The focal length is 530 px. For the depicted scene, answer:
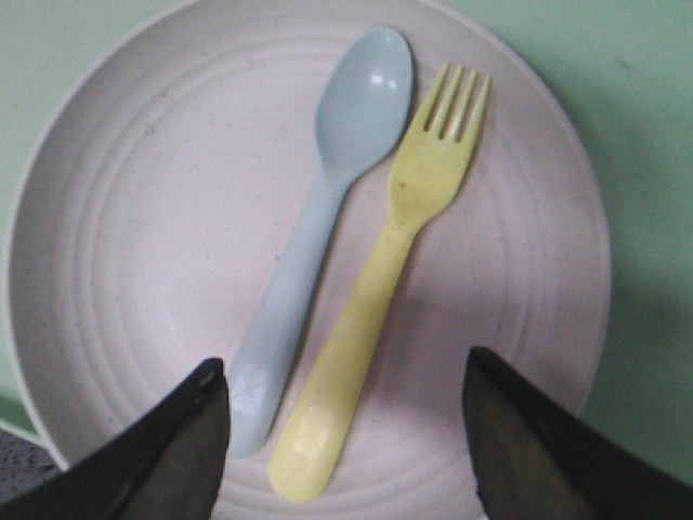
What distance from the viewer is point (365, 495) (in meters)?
0.182

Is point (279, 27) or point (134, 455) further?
point (279, 27)

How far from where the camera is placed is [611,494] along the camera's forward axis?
0.209 ft

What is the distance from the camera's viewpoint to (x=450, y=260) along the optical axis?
19.2 cm

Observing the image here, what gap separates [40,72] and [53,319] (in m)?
0.103

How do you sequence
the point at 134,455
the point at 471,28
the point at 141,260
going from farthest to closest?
the point at 141,260
the point at 471,28
the point at 134,455

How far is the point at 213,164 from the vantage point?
20.3cm

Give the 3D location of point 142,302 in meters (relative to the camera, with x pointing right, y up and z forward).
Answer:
(-0.074, -0.020, 0.198)

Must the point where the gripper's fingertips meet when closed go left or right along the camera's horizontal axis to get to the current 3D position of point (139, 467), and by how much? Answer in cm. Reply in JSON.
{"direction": "left", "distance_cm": 3.1}

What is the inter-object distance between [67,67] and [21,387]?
0.409ft

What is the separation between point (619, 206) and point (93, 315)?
0.626 feet

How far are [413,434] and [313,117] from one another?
120mm

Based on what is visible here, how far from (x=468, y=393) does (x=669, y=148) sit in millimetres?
136

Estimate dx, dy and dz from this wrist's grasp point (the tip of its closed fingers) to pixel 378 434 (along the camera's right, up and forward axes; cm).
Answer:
(0.9, -3.4, 7.2)

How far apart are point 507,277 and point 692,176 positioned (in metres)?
0.073

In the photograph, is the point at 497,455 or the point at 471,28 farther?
the point at 471,28

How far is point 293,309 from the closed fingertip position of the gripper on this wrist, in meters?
0.077

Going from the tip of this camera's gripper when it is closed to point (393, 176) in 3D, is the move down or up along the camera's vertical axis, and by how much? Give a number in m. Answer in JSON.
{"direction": "up", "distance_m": 0.057}

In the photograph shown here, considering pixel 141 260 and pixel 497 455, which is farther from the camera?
pixel 141 260

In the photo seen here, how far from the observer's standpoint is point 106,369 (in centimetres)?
18.9

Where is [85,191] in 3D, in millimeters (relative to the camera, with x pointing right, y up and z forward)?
(-92, 20, 191)

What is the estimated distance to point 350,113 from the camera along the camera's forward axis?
193mm

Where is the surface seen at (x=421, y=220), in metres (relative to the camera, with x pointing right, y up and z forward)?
(0.028, 0.009, 0.187)

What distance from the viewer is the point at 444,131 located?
0.187 meters

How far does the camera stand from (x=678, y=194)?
18.9cm

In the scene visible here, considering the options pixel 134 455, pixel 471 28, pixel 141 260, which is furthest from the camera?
pixel 141 260

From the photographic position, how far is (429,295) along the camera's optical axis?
192 mm
